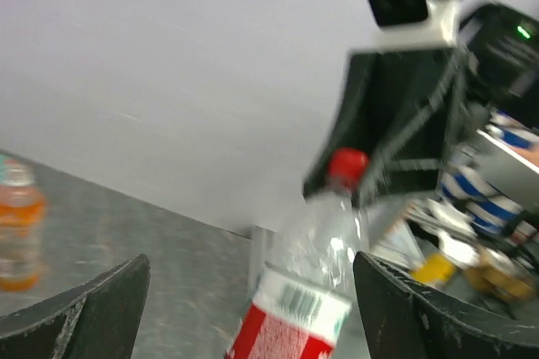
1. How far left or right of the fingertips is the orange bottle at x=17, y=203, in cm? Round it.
Left: 30 cm.
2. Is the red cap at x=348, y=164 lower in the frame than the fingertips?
No.
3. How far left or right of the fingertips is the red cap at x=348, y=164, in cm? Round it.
Right: 6 cm.
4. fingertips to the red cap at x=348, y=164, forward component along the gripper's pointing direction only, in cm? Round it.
About 9 cm.
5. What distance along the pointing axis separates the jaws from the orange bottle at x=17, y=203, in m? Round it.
About 0.22 m.
